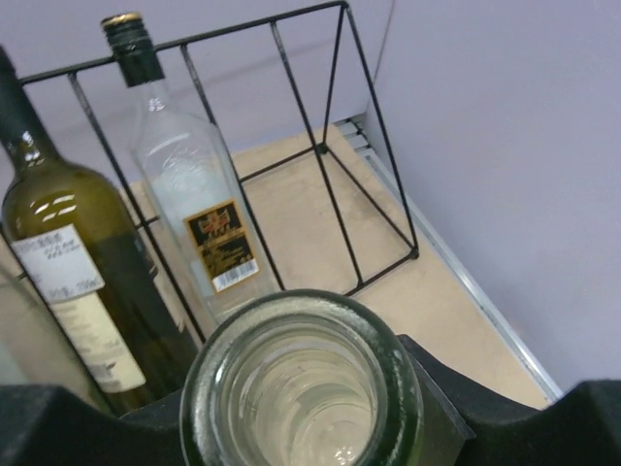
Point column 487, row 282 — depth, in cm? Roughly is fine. 51 centimetres
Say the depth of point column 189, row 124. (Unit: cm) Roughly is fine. 33 centimetres
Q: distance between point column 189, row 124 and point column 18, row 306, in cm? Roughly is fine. 17 centimetres
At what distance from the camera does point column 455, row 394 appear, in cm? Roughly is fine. 8 centimetres
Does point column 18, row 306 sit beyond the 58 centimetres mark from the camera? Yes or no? No
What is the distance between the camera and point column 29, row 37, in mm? 366 millimetres
